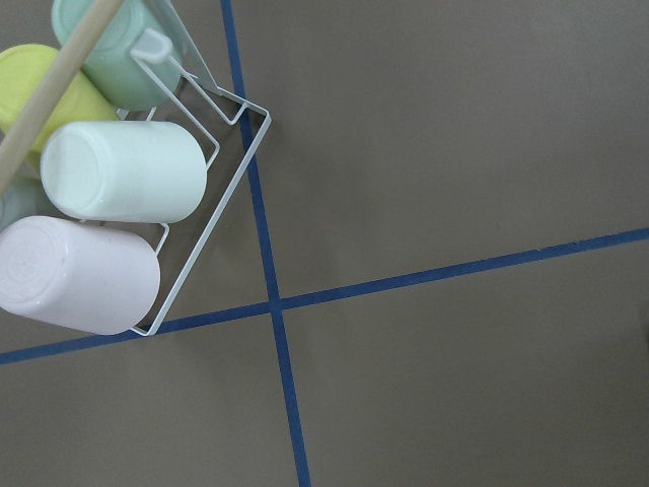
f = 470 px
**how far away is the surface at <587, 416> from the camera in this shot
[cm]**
38.5 cm, roughly.

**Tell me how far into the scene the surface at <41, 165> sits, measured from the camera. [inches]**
I'd estimate 11.2 in.

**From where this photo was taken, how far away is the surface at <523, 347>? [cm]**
Roughly 39.7 cm.

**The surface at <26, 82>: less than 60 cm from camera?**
Yes.

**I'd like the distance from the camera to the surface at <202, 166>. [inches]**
It's 13.3 in away.

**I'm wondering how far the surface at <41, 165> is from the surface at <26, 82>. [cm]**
Roughly 5.1 cm.

